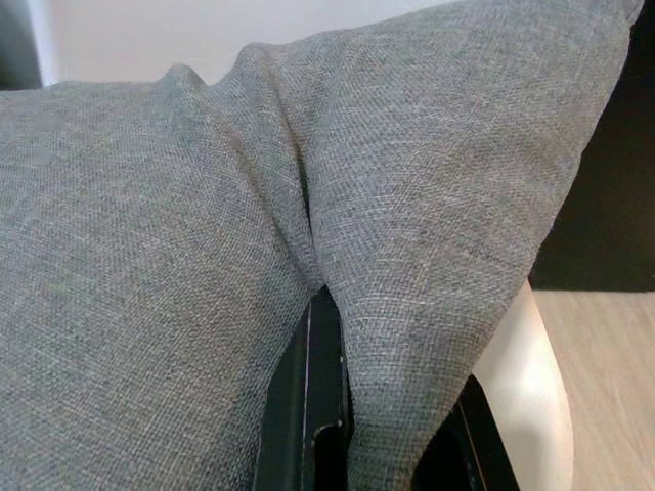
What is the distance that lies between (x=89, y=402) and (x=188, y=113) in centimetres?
8.5

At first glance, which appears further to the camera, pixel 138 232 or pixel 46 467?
pixel 138 232

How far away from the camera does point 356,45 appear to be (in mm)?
116

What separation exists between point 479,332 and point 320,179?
0.163 ft

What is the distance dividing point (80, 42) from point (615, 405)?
2.922 feet

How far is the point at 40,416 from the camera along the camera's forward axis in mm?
75

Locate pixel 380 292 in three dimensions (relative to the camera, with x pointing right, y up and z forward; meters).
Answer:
(0.009, -0.009, 0.070)

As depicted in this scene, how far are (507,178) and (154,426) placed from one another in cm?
8.4

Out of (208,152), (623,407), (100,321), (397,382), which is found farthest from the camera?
(623,407)

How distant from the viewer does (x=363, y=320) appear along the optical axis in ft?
0.229

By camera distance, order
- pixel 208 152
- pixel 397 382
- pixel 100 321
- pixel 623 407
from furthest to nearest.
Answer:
pixel 623 407, pixel 208 152, pixel 100 321, pixel 397 382

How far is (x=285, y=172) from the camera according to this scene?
11.1 cm

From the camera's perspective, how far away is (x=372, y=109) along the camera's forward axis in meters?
0.098

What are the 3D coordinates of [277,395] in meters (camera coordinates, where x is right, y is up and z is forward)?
(-0.008, -0.025, 0.068)

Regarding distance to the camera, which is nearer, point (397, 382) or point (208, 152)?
point (397, 382)

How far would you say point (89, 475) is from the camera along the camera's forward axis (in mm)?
70

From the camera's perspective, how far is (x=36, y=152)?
12.3 centimetres

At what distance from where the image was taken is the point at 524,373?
140 mm

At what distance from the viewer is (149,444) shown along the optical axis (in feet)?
0.239

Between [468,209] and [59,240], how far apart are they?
0.092 metres

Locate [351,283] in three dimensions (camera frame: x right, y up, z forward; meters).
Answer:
(0.004, -0.008, 0.076)
